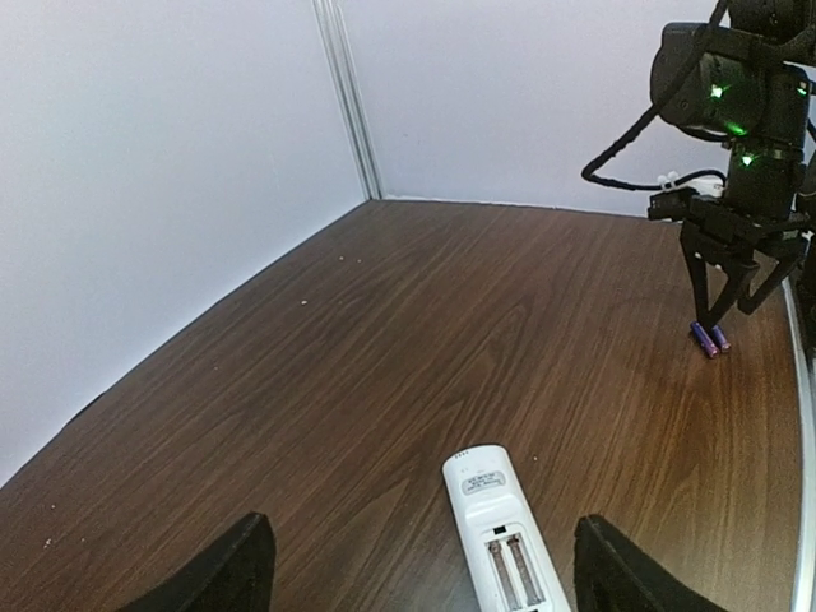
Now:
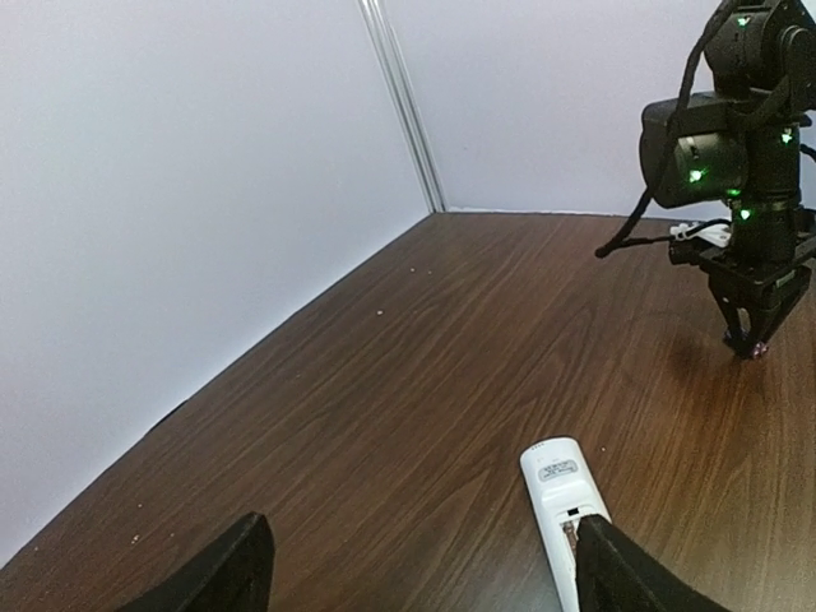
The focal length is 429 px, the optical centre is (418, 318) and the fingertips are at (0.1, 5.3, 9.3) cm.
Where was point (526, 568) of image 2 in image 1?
[447, 590]
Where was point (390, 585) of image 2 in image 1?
[302, 603]
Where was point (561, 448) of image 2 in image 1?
[488, 457]
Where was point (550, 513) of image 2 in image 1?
[474, 531]
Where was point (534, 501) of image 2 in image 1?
[457, 517]
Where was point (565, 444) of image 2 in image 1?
[492, 452]
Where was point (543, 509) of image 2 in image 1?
[467, 527]
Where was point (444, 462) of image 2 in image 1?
[361, 468]
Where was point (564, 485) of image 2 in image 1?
[490, 499]
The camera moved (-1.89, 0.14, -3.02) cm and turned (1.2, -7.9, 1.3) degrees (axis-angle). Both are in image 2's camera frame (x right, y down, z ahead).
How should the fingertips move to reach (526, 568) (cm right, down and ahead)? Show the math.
Match in image 1: (447, 590)
Lens distortion: large, but it has little effect on this depth
Corrected for the turn = (447, 590) rotated by (-1.2, 7.9, -1.3) degrees = (515, 607)
Disparity in y = 607 − 568 = 39 px
Pixels from centre = 607 − 318 = 289 px
Depth = (focal length × move down − pixels from centre × move ahead) / disparity = (429 × 0.14 − 289 × (-3.02)) / 39 = (60.06 − (-872.78)) / 39 = 932.84 / 39 = 23.9 cm
Right of the camera ≈ 6.9 cm
Down from the camera ≈ 16.1 cm
Offset = (right, down, depth) − fingertips = (6.9, 16.1, 23.9) − (0.1, 5.3, 9.3) = (6.8, 10.8, 14.6) cm
Between the fingers? no
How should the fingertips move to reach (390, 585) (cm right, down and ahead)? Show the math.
Match in image 1: (302, 603)
Lens distortion: too large to triangulate
Estimated depth ≈ 25.4 cm
Right of the camera ≈ -1.9 cm
Down from the camera ≈ 18.2 cm
Offset = (right, down, depth) − fingertips = (-1.9, 18.2, 25.4) − (0.1, 5.3, 9.3) = (-2.0, 12.9, 16.1) cm
Between the fingers? no
